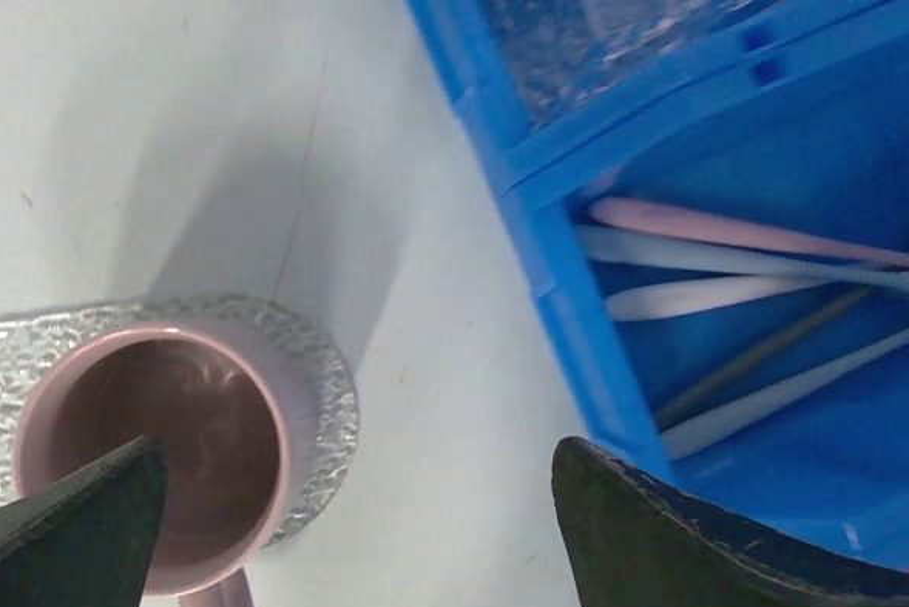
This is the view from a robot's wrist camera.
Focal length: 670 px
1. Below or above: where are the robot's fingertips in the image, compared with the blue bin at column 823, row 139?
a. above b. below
b.
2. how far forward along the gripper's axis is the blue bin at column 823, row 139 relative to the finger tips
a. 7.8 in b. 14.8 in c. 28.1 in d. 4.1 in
a.
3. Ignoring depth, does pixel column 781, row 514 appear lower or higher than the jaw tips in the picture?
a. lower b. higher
a.
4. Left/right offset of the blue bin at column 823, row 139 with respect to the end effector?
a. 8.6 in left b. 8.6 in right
b.
